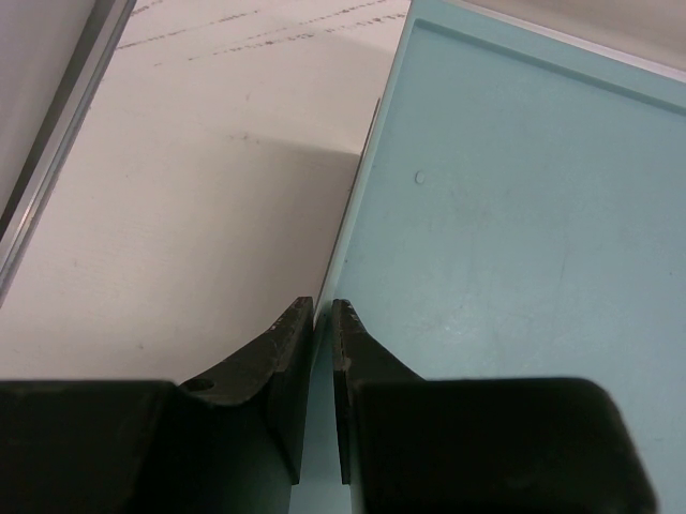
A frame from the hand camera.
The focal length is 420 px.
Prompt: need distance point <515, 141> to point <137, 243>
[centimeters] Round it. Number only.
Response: 27

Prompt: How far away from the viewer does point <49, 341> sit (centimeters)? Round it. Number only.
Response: 29

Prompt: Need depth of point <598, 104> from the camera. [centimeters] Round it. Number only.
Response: 19

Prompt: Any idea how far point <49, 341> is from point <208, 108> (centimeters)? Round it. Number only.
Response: 21

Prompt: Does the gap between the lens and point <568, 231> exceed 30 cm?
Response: No

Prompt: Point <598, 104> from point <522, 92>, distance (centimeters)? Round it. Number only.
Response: 4

